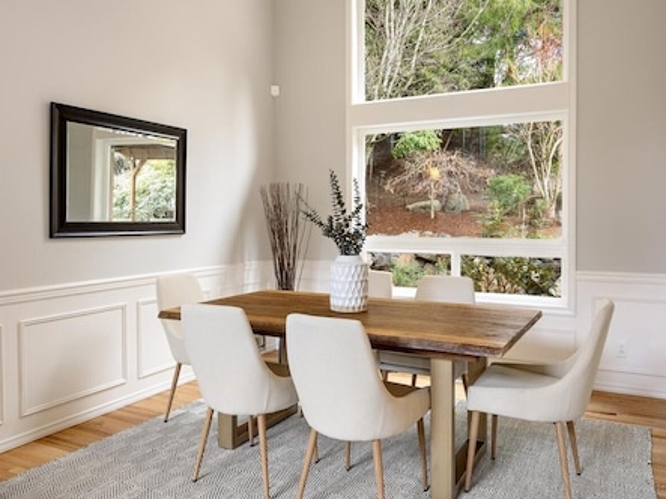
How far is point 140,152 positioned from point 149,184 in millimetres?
220

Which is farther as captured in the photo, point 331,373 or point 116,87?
point 116,87

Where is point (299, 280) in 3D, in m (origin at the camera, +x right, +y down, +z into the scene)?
(-0.30, 0.28, 5.00)

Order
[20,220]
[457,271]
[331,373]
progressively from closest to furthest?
[331,373], [20,220], [457,271]

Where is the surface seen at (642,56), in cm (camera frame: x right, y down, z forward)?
(210, -131, 361)

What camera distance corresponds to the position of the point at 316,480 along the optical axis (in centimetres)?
257

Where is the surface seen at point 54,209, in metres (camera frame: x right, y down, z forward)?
(-1.58, -0.23, 3.15)

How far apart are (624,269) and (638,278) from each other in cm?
10

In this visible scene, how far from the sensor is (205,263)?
172 inches

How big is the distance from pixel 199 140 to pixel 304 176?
43.2 inches

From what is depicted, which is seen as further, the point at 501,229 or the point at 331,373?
the point at 501,229

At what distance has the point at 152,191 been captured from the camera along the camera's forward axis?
380 centimetres

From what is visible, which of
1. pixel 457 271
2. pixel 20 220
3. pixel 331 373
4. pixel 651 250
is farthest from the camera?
pixel 457 271

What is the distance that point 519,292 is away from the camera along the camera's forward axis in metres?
4.20

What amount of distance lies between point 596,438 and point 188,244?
299 cm

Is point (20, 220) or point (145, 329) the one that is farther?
point (145, 329)

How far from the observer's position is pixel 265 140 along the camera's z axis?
5007mm

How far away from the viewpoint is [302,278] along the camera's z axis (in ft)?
16.4

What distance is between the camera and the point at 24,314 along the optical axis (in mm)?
3044

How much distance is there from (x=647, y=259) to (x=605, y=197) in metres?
0.50

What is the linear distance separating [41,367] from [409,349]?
2176 millimetres

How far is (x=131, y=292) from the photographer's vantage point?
371 cm

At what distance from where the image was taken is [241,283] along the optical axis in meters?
4.75
